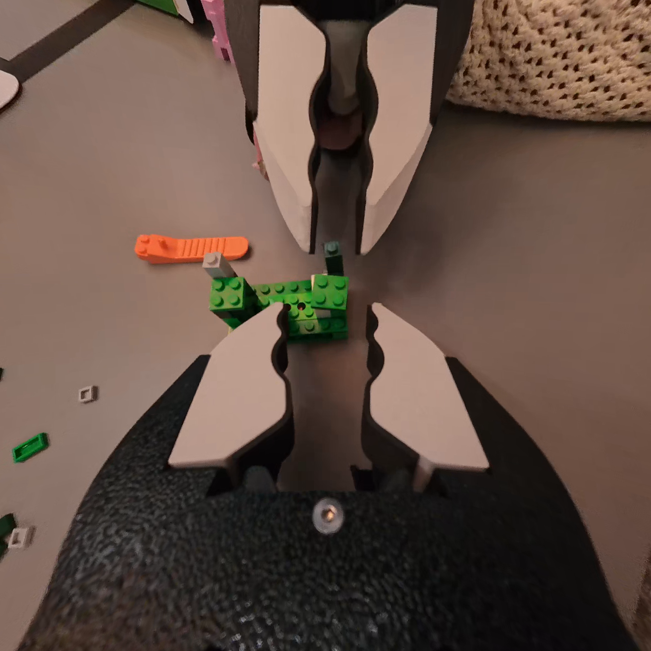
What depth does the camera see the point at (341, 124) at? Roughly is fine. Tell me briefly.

16 cm, roughly.

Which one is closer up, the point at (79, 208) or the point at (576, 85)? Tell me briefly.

The point at (576, 85) is in front.

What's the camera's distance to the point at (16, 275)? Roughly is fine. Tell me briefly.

Around 19 cm.

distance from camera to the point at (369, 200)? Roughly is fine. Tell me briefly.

That's 11 cm.

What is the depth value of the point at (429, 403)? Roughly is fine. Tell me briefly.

Estimated at 8 cm.

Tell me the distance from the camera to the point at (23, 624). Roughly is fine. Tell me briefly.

About 12 cm.

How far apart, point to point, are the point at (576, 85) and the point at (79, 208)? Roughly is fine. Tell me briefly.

It comes to 36 cm.

